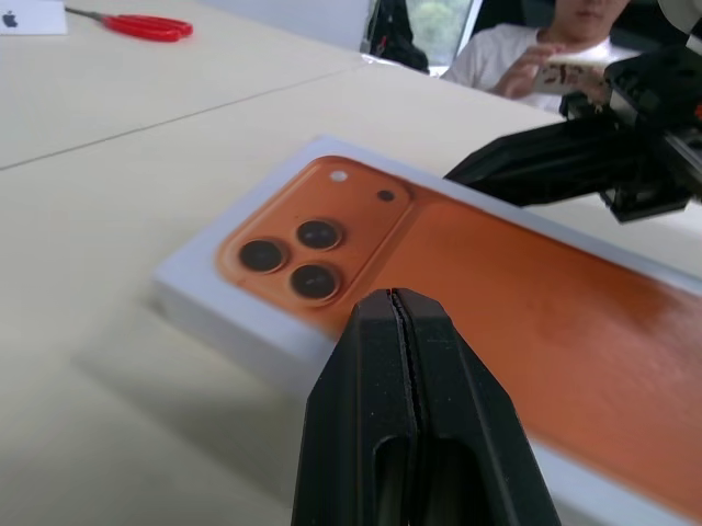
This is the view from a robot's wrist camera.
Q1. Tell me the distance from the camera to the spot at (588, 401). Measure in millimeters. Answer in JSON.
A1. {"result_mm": 105}

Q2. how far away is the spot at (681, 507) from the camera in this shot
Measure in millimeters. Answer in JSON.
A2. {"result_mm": 90}

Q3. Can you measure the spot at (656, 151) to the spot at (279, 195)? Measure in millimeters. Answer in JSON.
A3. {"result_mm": 135}

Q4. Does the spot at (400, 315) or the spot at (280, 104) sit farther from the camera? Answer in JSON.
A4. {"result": "spot at (280, 104)"}

